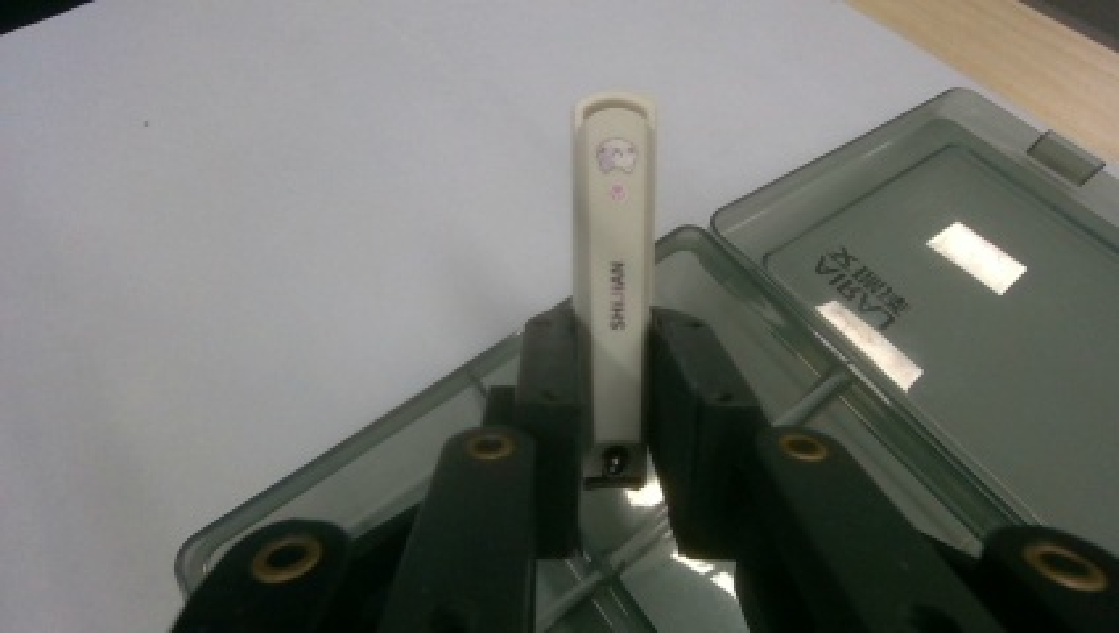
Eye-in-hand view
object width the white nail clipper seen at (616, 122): 1.1cm
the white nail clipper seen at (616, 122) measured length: 6.0cm
